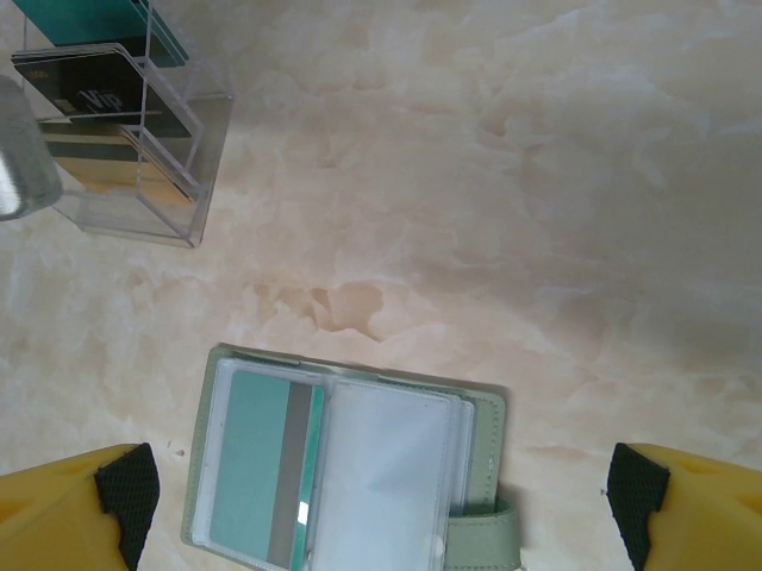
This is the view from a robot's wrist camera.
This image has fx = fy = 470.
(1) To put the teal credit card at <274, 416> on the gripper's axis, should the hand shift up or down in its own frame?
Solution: down
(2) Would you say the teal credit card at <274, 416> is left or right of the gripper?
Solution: left
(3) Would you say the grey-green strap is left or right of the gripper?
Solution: right
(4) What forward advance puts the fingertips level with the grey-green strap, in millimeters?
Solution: 52
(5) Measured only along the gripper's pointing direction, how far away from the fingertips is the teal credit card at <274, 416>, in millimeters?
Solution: 112
